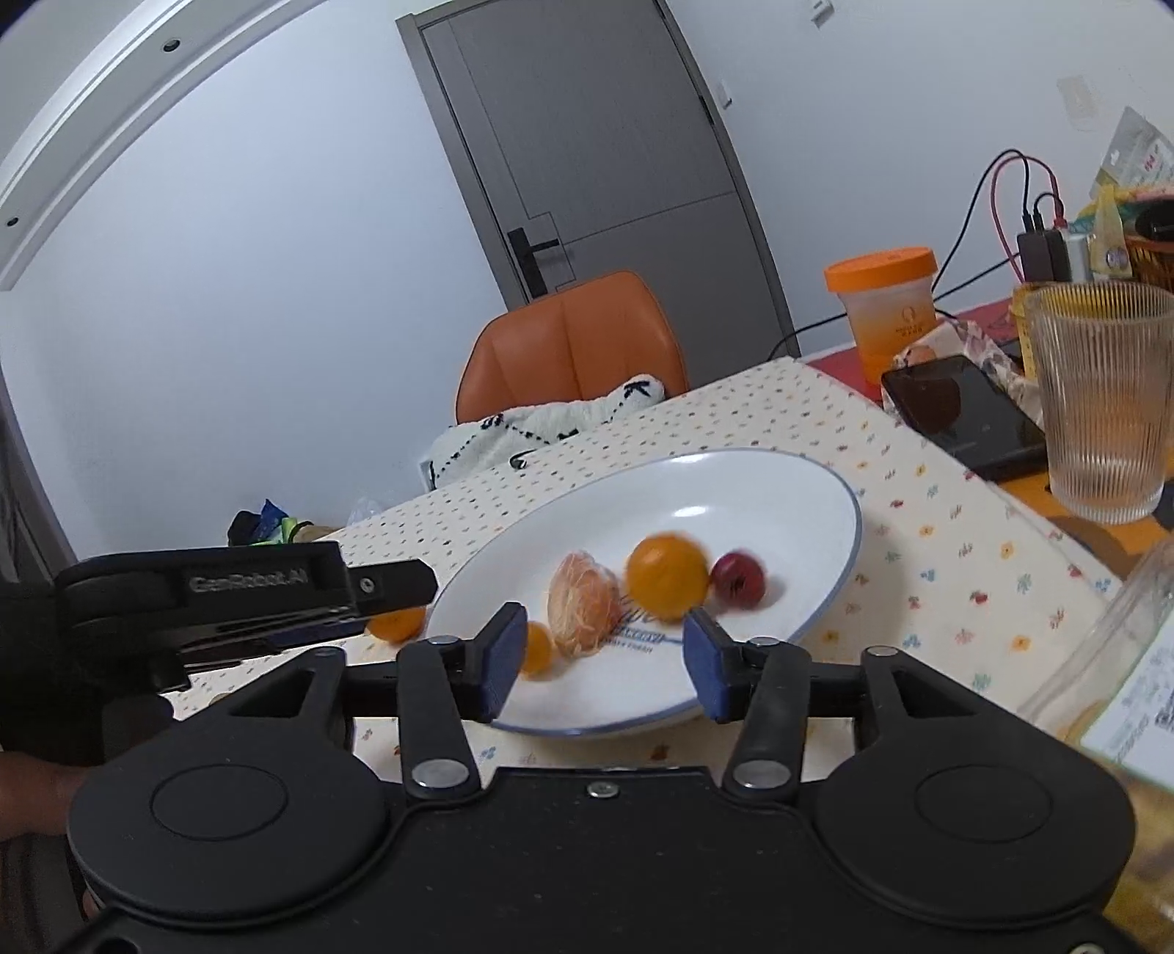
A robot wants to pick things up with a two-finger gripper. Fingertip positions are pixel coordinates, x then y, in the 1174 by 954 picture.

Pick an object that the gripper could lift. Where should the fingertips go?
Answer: [[622, 748], [627, 809]]

